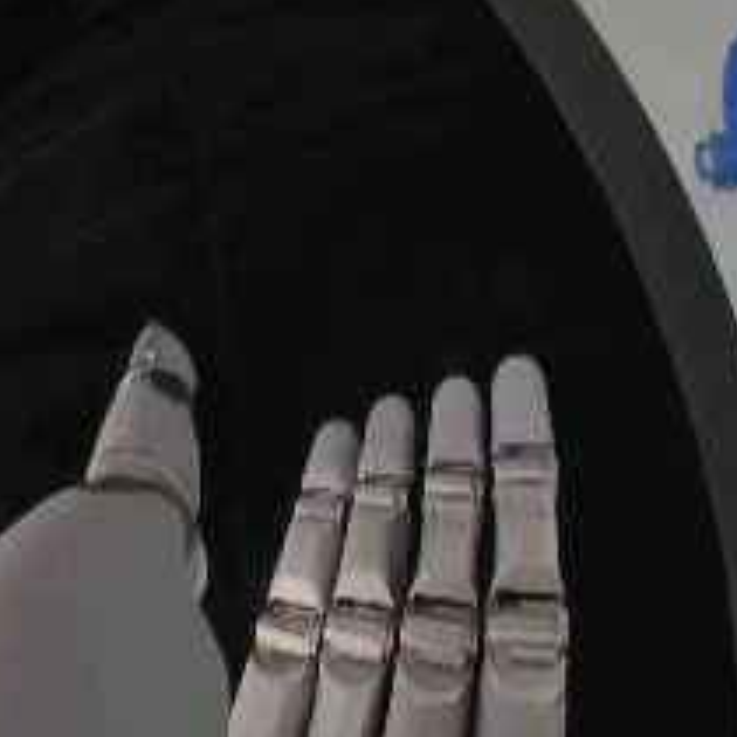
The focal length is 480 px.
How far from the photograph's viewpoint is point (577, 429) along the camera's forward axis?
2.022ft

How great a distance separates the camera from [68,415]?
2.143 feet

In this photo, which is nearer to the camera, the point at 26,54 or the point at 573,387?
the point at 573,387

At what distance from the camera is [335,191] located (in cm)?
75.8

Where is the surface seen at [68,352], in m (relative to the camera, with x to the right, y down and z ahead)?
(-0.494, -0.043, 0.691)

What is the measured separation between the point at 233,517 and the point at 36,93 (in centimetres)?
101.2

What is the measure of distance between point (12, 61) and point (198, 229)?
0.787 meters

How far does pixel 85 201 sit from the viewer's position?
79.6 cm

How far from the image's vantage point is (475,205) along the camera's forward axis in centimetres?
73.8

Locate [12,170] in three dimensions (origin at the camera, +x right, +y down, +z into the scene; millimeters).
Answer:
(-756, -420, 859)

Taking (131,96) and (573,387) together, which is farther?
(131,96)

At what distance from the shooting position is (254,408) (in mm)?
643

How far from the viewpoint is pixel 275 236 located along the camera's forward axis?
0.736 m

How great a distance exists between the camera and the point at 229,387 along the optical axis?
65.5 cm

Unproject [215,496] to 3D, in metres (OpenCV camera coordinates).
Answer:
(-0.200, 0.134, 0.593)

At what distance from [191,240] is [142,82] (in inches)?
15.63

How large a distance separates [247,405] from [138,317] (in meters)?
0.229

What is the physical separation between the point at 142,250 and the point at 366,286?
38.0 cm

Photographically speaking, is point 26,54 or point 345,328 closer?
point 345,328

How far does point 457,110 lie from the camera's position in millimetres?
803

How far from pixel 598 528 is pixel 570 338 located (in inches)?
8.03
